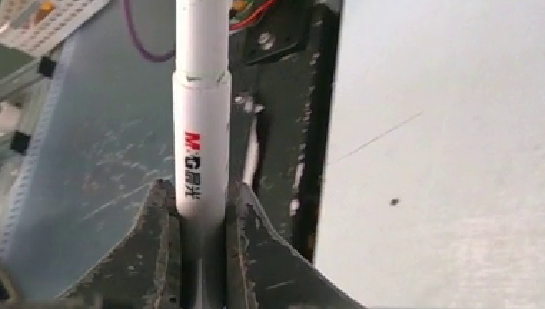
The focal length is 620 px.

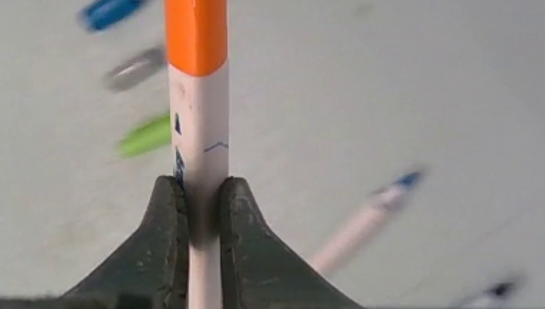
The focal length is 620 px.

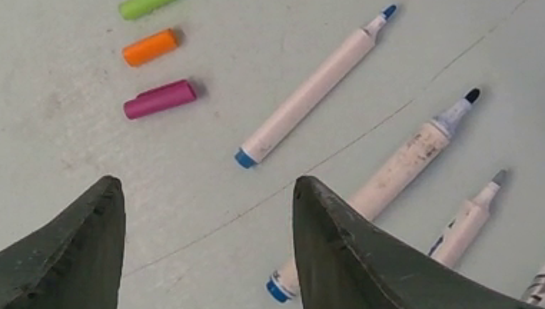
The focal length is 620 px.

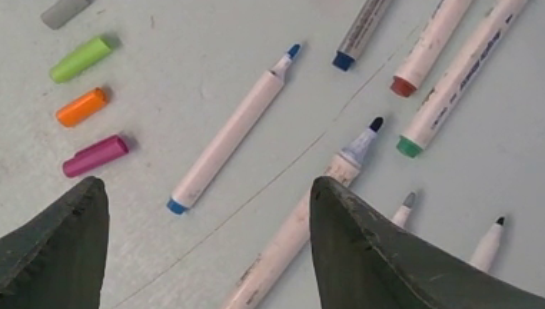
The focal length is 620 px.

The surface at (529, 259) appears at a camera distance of 291 mm.
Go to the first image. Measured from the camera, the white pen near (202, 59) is 103 mm away.
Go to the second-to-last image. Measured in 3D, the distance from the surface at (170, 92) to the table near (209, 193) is 59 mm.
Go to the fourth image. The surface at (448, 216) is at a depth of 302 mm.
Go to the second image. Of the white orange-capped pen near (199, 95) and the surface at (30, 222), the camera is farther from the surface at (30, 222).
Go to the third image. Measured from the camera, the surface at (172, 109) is 344 mm away.
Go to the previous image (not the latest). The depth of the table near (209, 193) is 334 mm.
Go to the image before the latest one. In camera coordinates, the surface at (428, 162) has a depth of 300 mm.
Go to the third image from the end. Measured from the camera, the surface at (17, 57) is 358 mm away.
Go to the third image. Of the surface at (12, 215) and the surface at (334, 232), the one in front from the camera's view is the surface at (334, 232).
